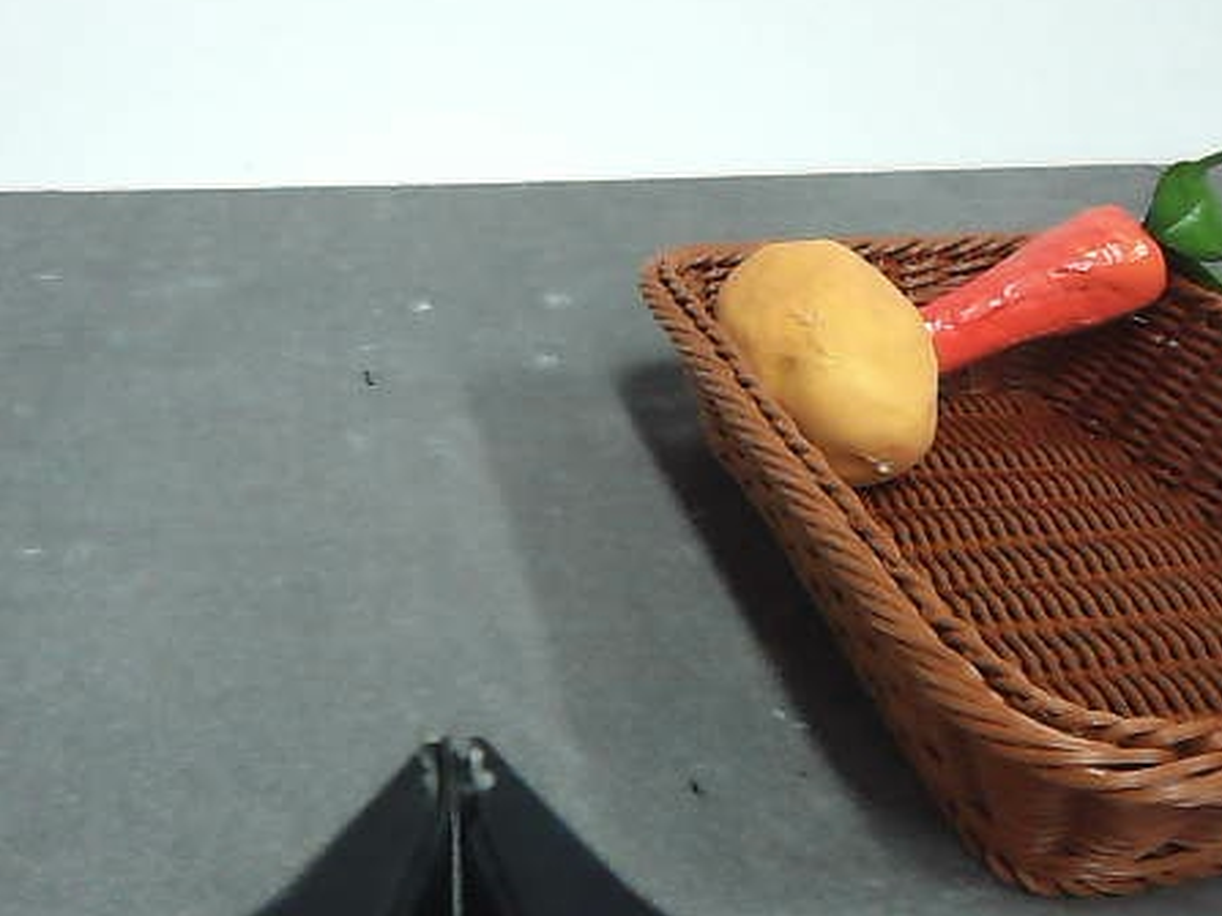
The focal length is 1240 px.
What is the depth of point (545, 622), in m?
0.365
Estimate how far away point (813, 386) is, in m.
0.378
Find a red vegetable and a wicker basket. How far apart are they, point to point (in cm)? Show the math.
Red vegetable: at (1094, 269), depth ≈ 42.9 cm
Wicker basket: at (1070, 602), depth ≈ 35.7 cm
Difference in the image plane ≈ 11.9 cm
Depth difference = 42.9 - 35.7 = 7.2 cm
Straight-line distance = sqrt(difference in the image plane^2 + depth difference^2) = sqrt(11.9^2 + 7.2^2) = 13.9 cm
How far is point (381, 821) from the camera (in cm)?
10.9
